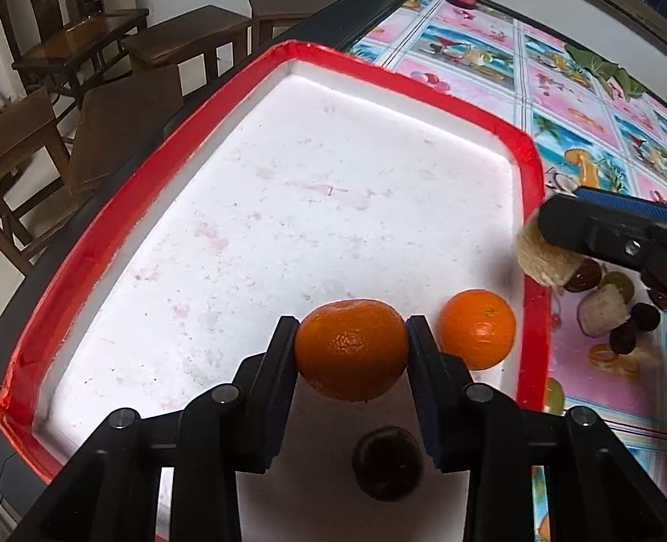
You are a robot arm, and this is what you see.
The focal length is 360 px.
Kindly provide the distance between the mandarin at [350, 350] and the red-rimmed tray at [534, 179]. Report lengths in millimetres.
189
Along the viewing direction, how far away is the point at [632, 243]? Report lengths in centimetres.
7.8
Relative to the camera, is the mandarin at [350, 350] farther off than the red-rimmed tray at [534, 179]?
No.
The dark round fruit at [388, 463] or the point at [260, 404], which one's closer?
point at [260, 404]
